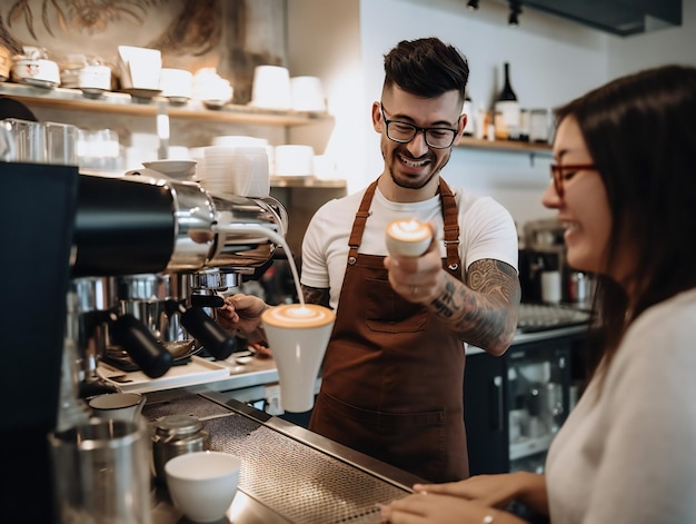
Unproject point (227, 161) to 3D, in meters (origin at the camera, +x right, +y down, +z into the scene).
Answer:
(-0.24, -0.20, 1.39)

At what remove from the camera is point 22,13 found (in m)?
2.78

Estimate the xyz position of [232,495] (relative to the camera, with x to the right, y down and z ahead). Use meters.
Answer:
(-0.17, 0.35, 1.04)

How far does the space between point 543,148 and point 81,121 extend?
255cm

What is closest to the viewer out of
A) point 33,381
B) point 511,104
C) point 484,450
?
point 33,381

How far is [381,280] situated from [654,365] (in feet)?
3.35

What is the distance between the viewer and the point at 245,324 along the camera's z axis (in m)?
1.77

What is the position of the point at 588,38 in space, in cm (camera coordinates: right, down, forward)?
(160, -149, 459)

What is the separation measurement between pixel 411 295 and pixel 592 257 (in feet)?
1.17

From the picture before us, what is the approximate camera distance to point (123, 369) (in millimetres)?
2318

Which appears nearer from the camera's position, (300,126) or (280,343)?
(280,343)

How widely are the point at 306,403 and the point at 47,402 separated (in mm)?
368

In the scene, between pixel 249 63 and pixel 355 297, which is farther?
pixel 249 63

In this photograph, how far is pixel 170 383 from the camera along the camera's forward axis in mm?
2293

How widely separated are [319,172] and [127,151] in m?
0.87

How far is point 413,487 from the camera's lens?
3.78 feet

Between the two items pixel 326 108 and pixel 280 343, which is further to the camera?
pixel 326 108

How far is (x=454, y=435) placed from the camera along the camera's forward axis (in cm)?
175

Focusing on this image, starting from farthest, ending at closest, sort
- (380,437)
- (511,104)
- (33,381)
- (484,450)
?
(511,104), (484,450), (380,437), (33,381)

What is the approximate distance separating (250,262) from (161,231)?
22cm

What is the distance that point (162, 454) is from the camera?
1.17m

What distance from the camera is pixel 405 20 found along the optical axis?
342cm

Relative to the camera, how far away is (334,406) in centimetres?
183
